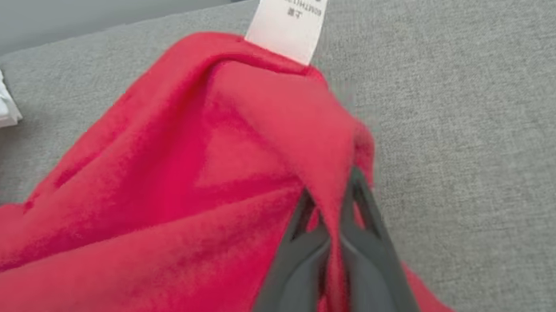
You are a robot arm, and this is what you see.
### Pick the nearer of the point at (17, 15) and the point at (429, 115).
The point at (429, 115).

### camera distance: the point at (528, 140) less than the point at (462, 47)?
Yes.

### is the camera less than 40 cm away from the point at (381, 103)
Yes.

### Is the point at (411, 122) nearer than 7 cm to the camera or not?
No.

### Tell me how far into the scene the point at (448, 133) sits, measured from the camera. Measure in centimeters.
Approximately 16.3 cm.

### How much distance lies between the point at (448, 133) and the point at (462, 47), point to point? Measure in centimeters.
Approximately 4.8 cm.

